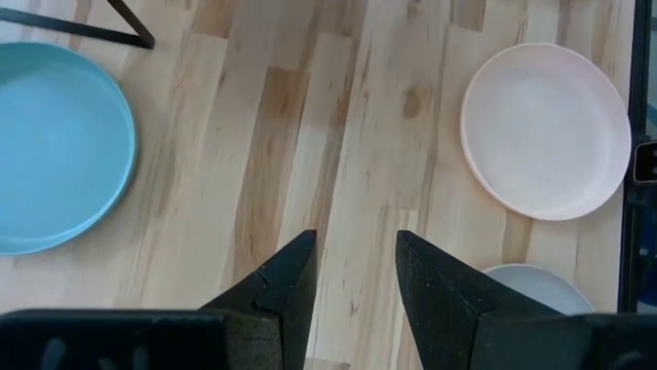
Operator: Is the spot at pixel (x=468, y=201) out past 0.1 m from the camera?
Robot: yes
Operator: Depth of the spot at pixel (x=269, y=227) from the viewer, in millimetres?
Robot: 317 mm
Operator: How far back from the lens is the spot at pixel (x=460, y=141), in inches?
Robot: 13.7 in
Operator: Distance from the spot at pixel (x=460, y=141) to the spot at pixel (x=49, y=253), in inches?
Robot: 16.0 in
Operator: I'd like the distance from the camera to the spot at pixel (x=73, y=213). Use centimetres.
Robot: 29.6 cm
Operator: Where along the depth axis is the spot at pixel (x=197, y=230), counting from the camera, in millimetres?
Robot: 310 mm
